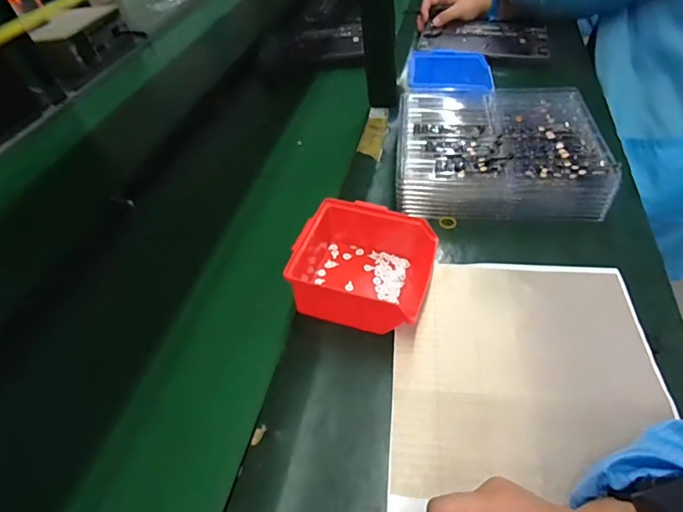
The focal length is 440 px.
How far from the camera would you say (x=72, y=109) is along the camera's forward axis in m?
0.949

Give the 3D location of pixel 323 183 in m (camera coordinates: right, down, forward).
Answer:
(-0.026, -0.113, 0.677)

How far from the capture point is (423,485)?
1.161 feet

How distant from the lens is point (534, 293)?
0.471 meters

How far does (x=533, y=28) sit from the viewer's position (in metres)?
0.916

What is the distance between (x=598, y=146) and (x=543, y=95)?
0.160 meters

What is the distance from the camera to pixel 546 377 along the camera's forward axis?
1.362 feet

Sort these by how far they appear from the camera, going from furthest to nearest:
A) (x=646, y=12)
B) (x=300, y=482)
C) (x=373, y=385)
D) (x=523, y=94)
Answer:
(x=646, y=12)
(x=523, y=94)
(x=373, y=385)
(x=300, y=482)

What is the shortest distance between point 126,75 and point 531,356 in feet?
3.823

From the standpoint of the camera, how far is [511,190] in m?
0.523

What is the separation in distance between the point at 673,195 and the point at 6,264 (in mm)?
1162

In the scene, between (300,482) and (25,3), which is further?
(25,3)

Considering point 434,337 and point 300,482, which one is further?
point 434,337

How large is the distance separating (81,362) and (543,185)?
81.4cm

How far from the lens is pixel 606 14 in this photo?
2.616 feet

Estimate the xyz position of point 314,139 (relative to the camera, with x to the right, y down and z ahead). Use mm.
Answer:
(-44, -196, 735)

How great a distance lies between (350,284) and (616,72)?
2.321ft

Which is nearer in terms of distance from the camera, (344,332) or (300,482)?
(300,482)

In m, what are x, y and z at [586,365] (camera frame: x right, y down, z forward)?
(0.240, 0.108, 0.420)

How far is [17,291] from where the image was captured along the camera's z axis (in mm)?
741

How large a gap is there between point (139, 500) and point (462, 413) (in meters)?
0.281

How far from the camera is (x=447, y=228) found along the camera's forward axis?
550 mm

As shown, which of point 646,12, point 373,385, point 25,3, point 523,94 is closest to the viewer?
point 373,385
